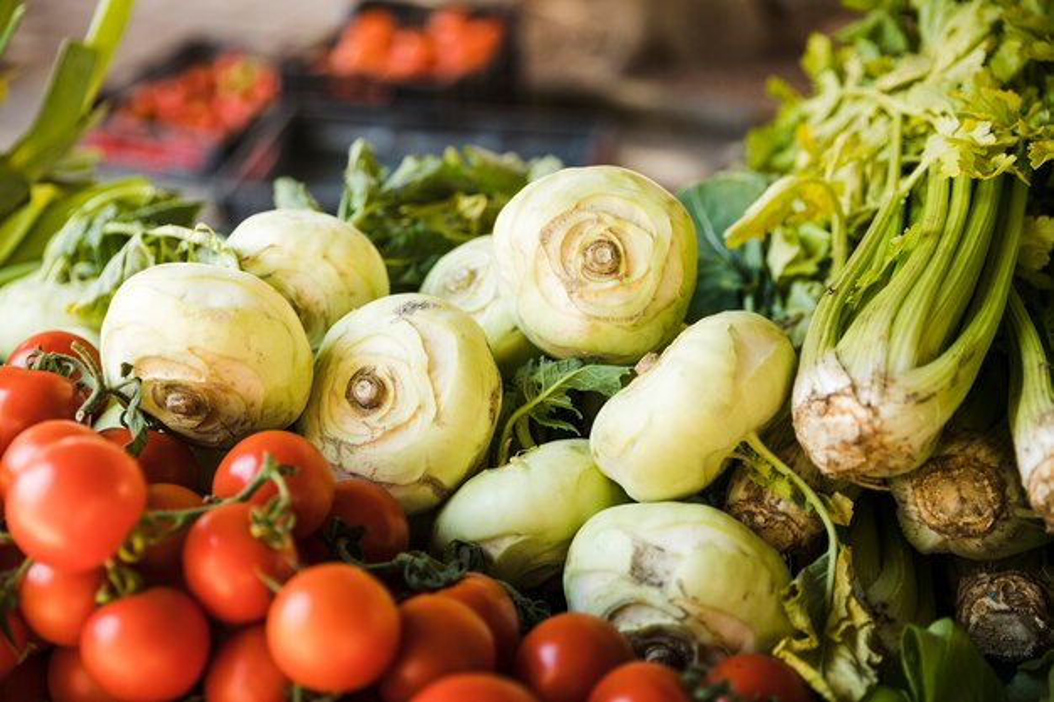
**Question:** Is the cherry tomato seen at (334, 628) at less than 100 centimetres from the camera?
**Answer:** Yes.

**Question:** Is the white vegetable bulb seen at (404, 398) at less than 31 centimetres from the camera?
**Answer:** No.

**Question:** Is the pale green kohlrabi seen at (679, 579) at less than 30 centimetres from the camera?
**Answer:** No.

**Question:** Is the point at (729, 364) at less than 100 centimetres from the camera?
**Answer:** Yes.

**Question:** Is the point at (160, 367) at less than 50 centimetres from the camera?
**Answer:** No.

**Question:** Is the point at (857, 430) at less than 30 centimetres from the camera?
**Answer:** No.

